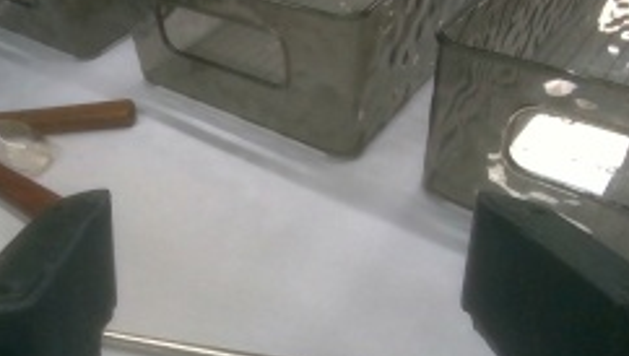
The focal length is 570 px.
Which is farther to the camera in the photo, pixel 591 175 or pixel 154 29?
pixel 154 29

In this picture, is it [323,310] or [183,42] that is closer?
[323,310]

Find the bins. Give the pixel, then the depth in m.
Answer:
(313, 32), 0.239 m

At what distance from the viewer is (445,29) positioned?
220mm

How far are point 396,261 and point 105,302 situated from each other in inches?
6.36

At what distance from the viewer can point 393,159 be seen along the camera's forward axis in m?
0.282

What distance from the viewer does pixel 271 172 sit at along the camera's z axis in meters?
0.276

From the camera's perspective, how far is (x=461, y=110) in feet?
0.735

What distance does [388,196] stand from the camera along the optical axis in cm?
26.3

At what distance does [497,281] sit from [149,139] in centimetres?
23.7

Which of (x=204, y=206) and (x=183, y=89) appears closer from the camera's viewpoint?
(x=204, y=206)

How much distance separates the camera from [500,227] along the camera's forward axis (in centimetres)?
9.5

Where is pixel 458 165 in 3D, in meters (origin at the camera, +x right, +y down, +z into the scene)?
(0.058, -0.005, 0.242)

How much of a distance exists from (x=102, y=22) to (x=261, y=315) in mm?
242

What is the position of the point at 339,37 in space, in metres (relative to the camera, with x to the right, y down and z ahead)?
(0.009, -0.058, 0.237)

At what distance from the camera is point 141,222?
9.95 inches

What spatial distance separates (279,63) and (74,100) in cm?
12.7

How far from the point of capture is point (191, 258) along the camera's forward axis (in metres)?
0.237
